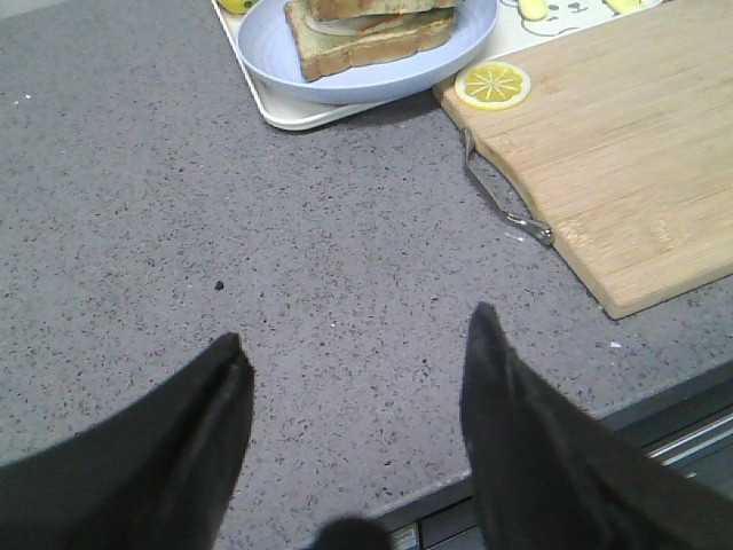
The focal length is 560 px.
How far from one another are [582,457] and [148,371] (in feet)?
0.995

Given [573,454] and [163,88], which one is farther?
[163,88]

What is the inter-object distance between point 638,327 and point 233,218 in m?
0.271

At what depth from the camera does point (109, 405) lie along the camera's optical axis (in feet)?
1.053

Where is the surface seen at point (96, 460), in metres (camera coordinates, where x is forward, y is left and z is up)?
(0.070, 0.034, -0.026)

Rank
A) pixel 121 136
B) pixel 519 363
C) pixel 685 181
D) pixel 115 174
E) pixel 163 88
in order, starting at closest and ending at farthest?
pixel 519 363, pixel 685 181, pixel 115 174, pixel 121 136, pixel 163 88

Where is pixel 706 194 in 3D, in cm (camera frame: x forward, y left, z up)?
(35.2, -21.1, 3.4)

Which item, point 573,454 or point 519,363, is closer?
point 573,454

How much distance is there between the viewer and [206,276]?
1.220 feet

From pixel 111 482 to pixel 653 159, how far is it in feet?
1.272

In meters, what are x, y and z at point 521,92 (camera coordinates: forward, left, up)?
(0.426, -0.116, 0.119)

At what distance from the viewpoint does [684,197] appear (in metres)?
0.352

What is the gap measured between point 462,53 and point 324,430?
0.292 meters

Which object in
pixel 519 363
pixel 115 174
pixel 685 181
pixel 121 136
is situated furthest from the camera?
pixel 121 136

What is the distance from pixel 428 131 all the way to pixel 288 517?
0.953ft

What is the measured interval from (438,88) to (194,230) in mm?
218

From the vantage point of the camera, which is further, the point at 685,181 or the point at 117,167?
the point at 117,167

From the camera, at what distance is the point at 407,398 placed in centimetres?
30.4

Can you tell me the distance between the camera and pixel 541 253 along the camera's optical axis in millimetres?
354

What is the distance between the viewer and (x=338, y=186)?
41.1cm

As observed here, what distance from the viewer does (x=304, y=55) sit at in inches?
18.25

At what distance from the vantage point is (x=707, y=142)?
1.242ft

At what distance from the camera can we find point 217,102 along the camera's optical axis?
1.620ft
